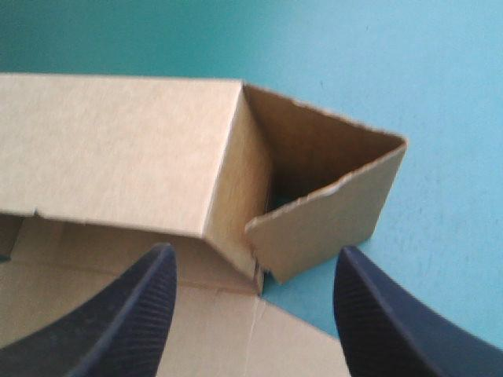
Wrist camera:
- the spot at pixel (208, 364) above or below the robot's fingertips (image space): Below
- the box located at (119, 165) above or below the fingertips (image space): Above
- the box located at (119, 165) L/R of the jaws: Left
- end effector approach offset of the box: 11.5 centimetres
